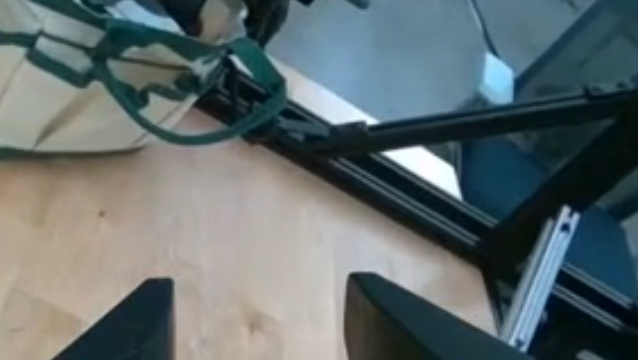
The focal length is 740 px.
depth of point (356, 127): 0.69 m
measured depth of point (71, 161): 0.51 m
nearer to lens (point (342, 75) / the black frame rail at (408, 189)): the black frame rail at (408, 189)
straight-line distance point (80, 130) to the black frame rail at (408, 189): 0.40 m
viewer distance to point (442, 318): 0.09 m
